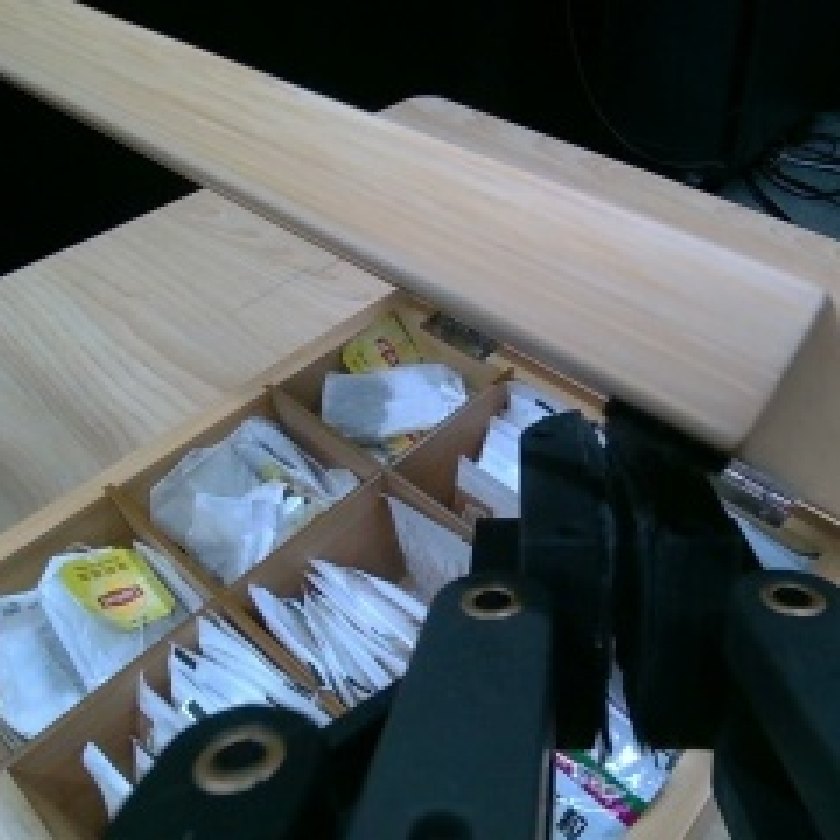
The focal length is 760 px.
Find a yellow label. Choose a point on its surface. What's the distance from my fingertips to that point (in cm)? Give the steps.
Where the fingertips would meet: at (590, 464), depth ~ 11.2 cm
Yellow label: at (113, 582), depth ~ 25.4 cm
Forward = object depth - fingertip depth = 25.4 - 11.2 = 14.2 cm
Right of the fingertips ~ -14.9 cm
Down from the fingertips ~ 4.8 cm
Total distance = sqrt(forward**2 + right**2 + down**2) = sqrt(14.2**2 + (-14.9)**2 + 4.8**2) = 21.1 cm
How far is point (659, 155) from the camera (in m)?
1.831
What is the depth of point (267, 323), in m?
0.455
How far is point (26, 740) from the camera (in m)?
0.222
